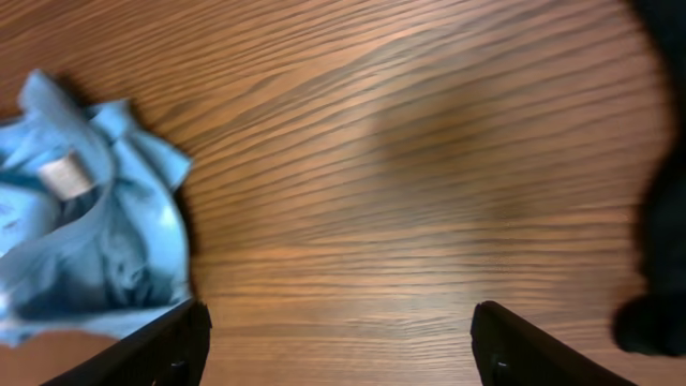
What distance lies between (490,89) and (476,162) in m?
0.043

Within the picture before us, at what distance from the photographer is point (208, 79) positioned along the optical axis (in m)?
0.239

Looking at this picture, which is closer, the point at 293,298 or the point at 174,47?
the point at 174,47

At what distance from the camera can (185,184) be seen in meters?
0.271

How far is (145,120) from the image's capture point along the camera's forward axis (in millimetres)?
262

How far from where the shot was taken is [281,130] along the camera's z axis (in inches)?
9.34

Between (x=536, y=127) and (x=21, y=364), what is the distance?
589 millimetres

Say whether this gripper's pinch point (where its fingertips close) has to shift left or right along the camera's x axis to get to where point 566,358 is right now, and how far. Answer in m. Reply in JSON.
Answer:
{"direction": "right", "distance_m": 0.041}

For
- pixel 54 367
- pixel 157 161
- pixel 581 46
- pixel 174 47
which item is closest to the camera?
pixel 581 46

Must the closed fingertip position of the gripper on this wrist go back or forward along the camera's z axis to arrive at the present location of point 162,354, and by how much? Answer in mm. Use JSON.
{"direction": "back", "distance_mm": 23}

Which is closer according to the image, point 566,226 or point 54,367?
point 566,226

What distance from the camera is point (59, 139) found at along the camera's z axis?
0.240m

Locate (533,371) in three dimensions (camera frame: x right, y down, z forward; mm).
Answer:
(37, 35, 67)

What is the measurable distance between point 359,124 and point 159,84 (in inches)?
5.90

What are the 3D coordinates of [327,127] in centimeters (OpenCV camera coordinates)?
(-0.8, -4.2, 22.9)

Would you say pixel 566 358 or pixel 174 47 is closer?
pixel 566 358

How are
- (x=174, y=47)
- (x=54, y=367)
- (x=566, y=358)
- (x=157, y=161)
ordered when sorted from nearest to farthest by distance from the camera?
(x=566, y=358) < (x=174, y=47) < (x=157, y=161) < (x=54, y=367)

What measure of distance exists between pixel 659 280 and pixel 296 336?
0.825ft

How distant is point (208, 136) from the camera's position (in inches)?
9.96

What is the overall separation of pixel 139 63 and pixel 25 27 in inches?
4.01

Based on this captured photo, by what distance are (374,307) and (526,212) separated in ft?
0.415

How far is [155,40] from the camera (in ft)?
0.786

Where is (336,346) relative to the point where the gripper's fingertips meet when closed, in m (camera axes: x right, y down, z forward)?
(-0.003, 0.093, 0.191)

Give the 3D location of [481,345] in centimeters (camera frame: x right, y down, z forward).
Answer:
(3.7, 4.0, 9.0)

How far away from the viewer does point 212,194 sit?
0.268 meters

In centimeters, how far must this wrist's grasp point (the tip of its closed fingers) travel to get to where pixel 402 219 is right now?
14.8

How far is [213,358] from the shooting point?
12.87 inches
